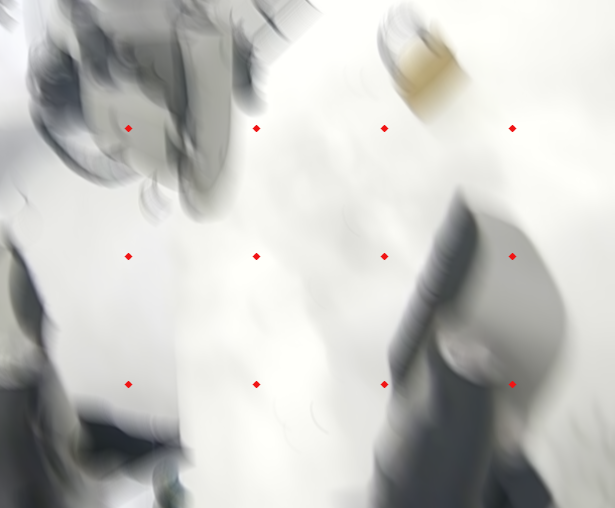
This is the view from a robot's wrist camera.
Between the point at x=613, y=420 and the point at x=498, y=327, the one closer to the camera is the point at x=498, y=327.
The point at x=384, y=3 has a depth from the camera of 48.0 centimetres.
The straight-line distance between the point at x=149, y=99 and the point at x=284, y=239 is 25.6 centimetres.
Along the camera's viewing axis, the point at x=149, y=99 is 14.0 centimetres out.
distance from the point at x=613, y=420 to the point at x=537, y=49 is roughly 23.2 centimetres
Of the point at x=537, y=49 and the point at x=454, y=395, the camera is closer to the point at x=454, y=395.
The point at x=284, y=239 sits 39.2 centimetres from the camera.
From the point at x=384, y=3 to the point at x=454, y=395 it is 48.5 centimetres.
